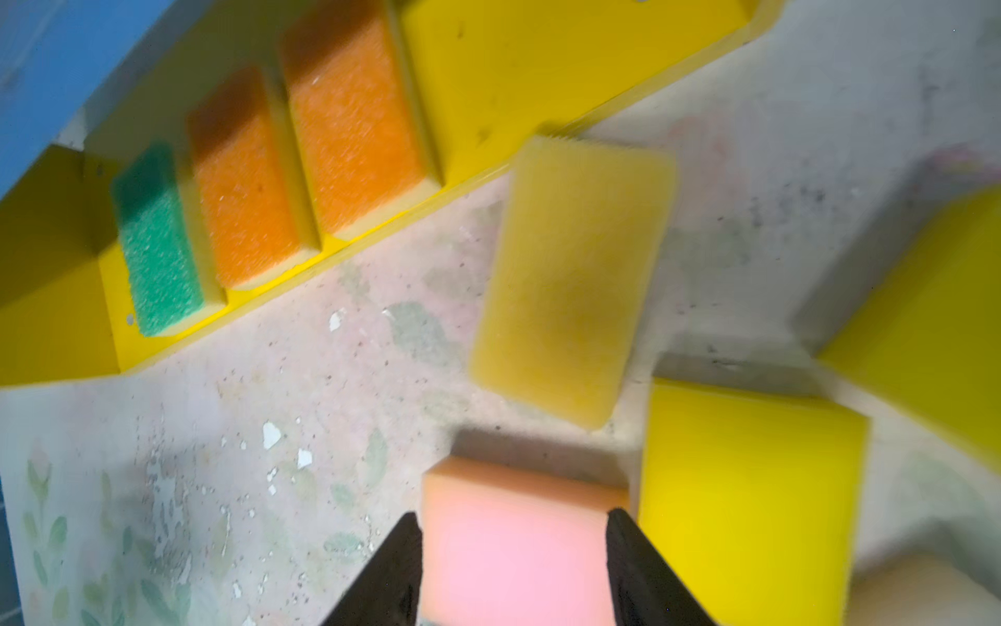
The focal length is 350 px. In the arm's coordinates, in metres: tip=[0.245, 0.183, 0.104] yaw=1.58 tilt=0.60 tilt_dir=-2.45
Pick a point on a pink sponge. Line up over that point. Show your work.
Pink sponge: pixel (516, 559)
Going straight down, the gripper lands at: (578, 429)
Offset right in the picture ~ -0.023 m
Offset up in the picture ~ -0.051 m
Picture right, in the arm's axes = (cos(yaw), sin(yaw)) = (cos(1.58), sin(1.58)) = (-0.009, 1.000)
Picture up, in the arm's axes = (-sin(yaw), cos(yaw)) = (-1.000, -0.009)
Move = offset right * picture right + offset up * picture up = -0.023 * (-0.009, 1.000) + (-0.051) * (-1.000, -0.009) = (0.051, -0.023) m
Goal = tip + move = (0.245, 0.183) + (0.051, -0.023) = (0.296, 0.160) m
Length of the move = sqrt(0.051**2 + (-0.023)**2) = 0.056 m
Already lined up (within 0.02 m)? 0.056 >= 0.02, so no
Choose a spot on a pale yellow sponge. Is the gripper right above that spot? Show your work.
Pale yellow sponge: pixel (592, 194)
Going straight down, the gripper lands at: (578, 429)
Offset right in the picture ~ 0.012 m
Offset up in the picture ~ 0.103 m
Picture right, in the arm's axes = (cos(yaw), sin(yaw)) = (cos(1.58), sin(1.58)) = (-0.009, 1.000)
Picture up, in the arm's axes = (-sin(yaw), cos(yaw)) = (-1.000, -0.009)
Move = offset right * picture right + offset up * picture up = 0.012 * (-0.009, 1.000) + 0.103 * (-1.000, -0.009) = (-0.103, 0.011) m
Goal = tip + move = (0.245, 0.183) + (-0.103, 0.011) = (0.142, 0.194) m
Length of the move = sqrt((-0.103)**2 + 0.011**2) = 0.104 m
Lined up (within 0.02 m)? 0.104 >= 0.02, so no
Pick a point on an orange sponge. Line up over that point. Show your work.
Orange sponge: pixel (359, 131)
Going straight down, the gripper lands at: (578, 429)
Offset right in the picture ~ -0.105 m
Offset up in the picture ~ 0.145 m
Picture right, in the arm's axes = (cos(yaw), sin(yaw)) = (cos(1.58), sin(1.58)) = (-0.009, 1.000)
Picture up, in the arm's axes = (-sin(yaw), cos(yaw)) = (-1.000, -0.009)
Move = offset right * picture right + offset up * picture up = -0.105 * (-0.009, 1.000) + 0.145 * (-1.000, -0.009) = (-0.144, -0.106) m
Goal = tip + move = (0.245, 0.183) + (-0.144, -0.106) = (0.101, 0.077) m
Length of the move = sqrt((-0.144)**2 + (-0.106)**2) = 0.179 m
Already lined up (within 0.02 m)? 0.179 >= 0.02, so no
